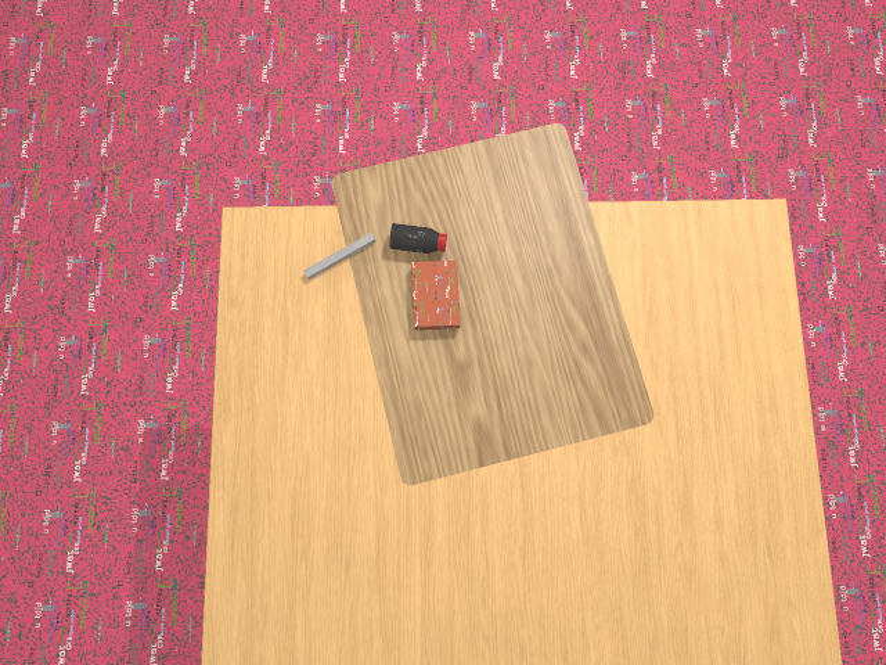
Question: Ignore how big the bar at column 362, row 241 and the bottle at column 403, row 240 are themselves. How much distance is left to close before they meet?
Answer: 2.7 cm

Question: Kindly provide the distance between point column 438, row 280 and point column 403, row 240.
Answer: 8.6 cm

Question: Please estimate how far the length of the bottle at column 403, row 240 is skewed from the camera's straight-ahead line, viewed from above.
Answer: 84°

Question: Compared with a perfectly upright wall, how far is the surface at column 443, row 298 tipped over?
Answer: 90°

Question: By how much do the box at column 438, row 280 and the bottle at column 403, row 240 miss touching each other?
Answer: 1.6 cm

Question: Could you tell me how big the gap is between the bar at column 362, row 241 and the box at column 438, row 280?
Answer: 7.5 cm

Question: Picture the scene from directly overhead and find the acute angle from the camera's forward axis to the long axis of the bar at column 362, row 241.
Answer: 57°

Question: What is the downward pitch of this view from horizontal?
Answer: 79°

